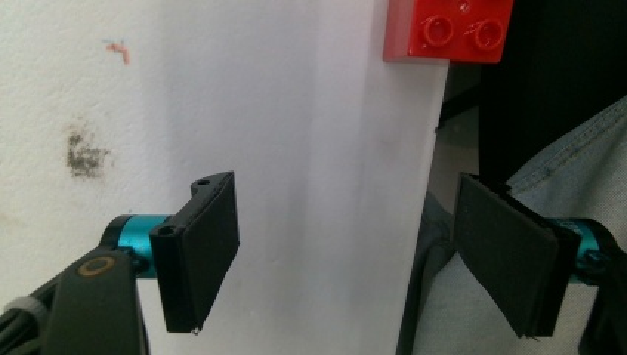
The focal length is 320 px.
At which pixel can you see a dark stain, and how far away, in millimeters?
[82, 151], 161 millimeters

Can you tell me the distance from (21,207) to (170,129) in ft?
0.32

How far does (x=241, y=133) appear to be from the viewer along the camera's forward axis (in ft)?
0.51

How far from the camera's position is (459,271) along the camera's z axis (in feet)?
0.65

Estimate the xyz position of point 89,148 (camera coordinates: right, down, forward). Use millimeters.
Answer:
(-113, -15, 161)

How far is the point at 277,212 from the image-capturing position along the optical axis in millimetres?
166

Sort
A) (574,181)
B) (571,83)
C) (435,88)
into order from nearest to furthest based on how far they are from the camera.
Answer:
(435,88), (574,181), (571,83)

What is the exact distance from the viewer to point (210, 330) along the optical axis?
18.9 centimetres

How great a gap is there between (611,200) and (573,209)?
0.057 ft

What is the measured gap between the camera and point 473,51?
0.10 metres

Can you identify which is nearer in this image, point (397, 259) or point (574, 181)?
point (397, 259)

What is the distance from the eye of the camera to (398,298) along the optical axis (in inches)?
7.00

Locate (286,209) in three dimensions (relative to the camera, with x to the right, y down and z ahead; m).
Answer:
(-0.014, 0.016, 0.165)

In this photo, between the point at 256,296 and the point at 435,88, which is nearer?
the point at 435,88

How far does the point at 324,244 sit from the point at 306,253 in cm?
1.1

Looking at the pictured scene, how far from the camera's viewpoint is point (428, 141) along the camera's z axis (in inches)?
6.01

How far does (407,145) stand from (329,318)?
107 mm

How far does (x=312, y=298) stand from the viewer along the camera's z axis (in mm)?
180

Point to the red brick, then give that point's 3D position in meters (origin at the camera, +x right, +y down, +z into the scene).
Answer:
[448, 28], at (0.042, -0.047, 0.100)
